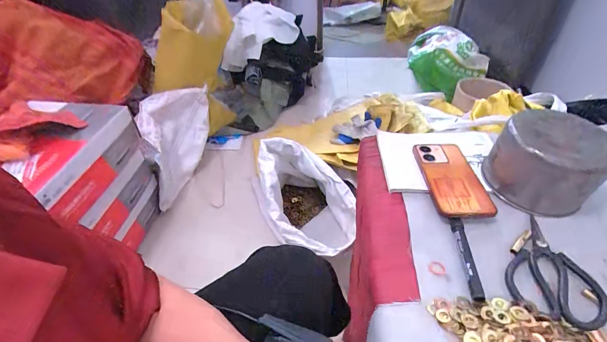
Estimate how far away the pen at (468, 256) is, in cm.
39.7
